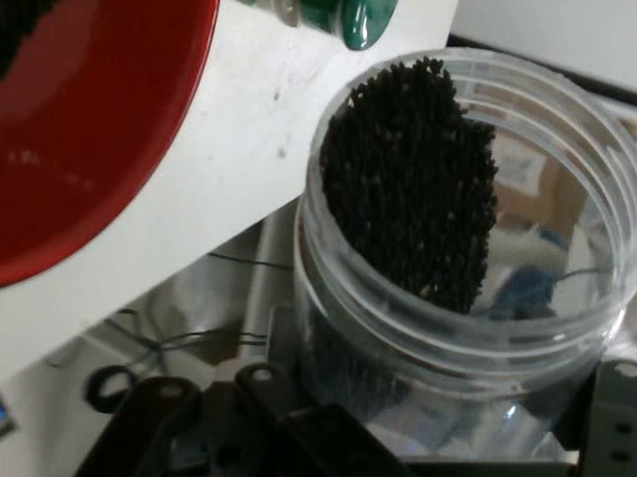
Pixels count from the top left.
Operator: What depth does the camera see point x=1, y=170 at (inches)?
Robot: ~9.4 in
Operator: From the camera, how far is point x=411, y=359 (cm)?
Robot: ~13.9 cm
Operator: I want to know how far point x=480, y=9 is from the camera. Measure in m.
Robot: ~0.821 m
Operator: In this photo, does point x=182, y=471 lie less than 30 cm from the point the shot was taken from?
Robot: Yes
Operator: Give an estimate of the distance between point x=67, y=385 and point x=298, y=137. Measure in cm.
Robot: ~97.9 cm
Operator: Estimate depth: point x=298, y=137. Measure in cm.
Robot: ~50.4 cm
